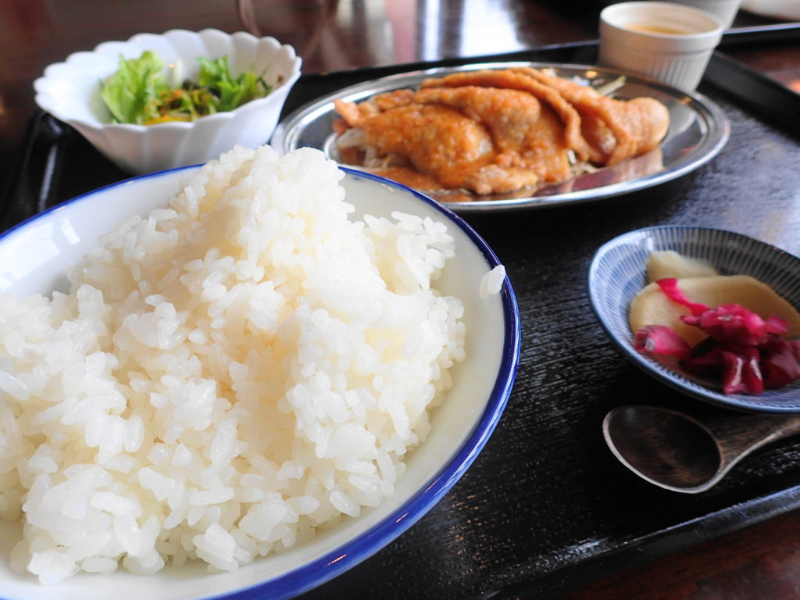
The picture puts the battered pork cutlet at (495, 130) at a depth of 367 millimetres.
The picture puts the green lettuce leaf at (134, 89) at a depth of 374 millimetres.
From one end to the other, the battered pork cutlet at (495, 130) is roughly 166 millimetres.
